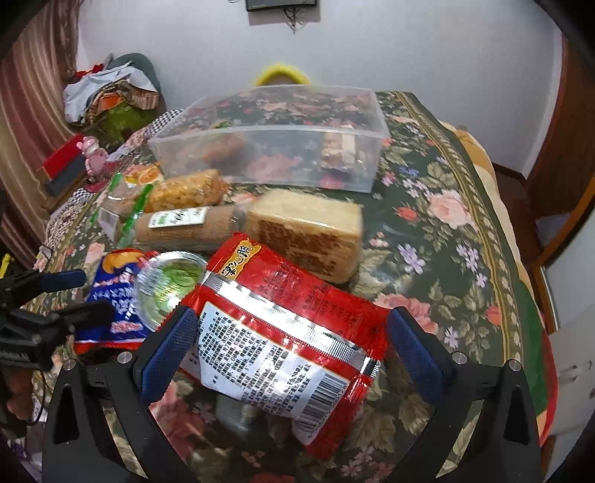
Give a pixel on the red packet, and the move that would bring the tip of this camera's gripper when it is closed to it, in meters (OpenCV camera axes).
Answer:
(283, 334), offset (-0.004, 0.003, -0.032)

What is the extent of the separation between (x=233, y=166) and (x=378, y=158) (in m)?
0.146

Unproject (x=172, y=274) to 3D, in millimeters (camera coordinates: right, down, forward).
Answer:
(-76, 18, 133)

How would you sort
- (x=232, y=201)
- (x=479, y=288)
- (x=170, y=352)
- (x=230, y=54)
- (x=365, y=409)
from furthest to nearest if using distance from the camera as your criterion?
(x=230, y=54)
(x=232, y=201)
(x=479, y=288)
(x=365, y=409)
(x=170, y=352)

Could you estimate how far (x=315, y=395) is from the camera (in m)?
0.087

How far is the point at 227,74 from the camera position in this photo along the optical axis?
112.4 centimetres

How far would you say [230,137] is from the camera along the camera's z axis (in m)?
0.197

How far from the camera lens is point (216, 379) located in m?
0.092

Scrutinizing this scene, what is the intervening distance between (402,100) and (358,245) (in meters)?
0.545

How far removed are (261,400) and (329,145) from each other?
19.4 centimetres

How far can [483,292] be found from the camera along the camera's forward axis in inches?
5.31

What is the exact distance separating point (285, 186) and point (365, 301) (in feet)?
0.518

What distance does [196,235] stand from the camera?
6.74 inches

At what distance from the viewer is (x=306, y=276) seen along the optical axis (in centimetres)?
11.6

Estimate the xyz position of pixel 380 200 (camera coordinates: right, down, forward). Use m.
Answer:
(0.087, -0.045, 0.210)

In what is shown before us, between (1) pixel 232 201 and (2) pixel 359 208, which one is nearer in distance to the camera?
(2) pixel 359 208

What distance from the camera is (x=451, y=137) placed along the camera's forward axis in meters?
0.289

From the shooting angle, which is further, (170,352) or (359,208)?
(359,208)
